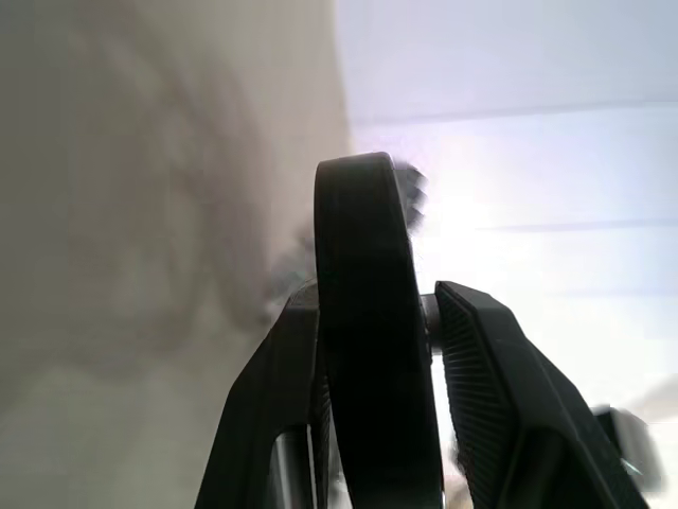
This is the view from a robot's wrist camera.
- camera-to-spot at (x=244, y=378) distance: 7 centimetres.
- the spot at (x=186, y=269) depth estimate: 15 centimetres.
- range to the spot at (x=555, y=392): 6 centimetres.
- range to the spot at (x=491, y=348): 7 centimetres.
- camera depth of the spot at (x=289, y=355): 7 centimetres.
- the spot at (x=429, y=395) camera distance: 7 centimetres.
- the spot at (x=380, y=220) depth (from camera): 8 centimetres.
